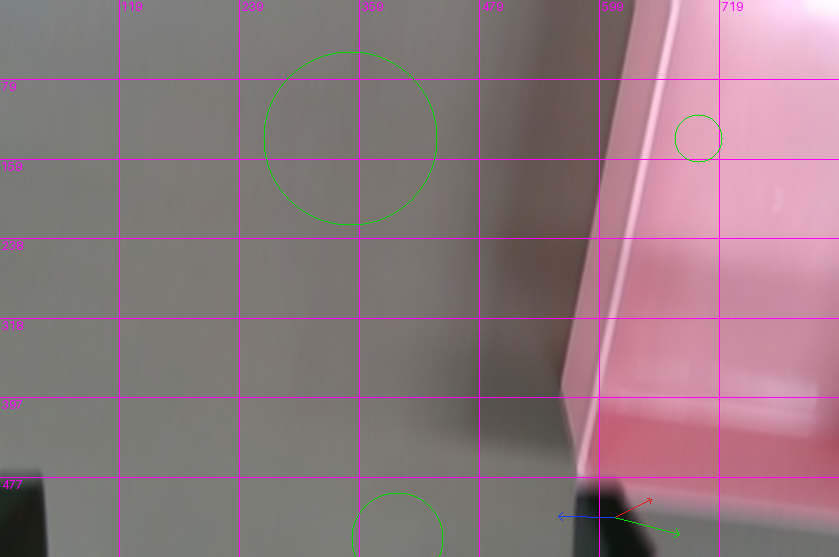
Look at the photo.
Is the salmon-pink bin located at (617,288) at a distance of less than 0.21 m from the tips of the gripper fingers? No
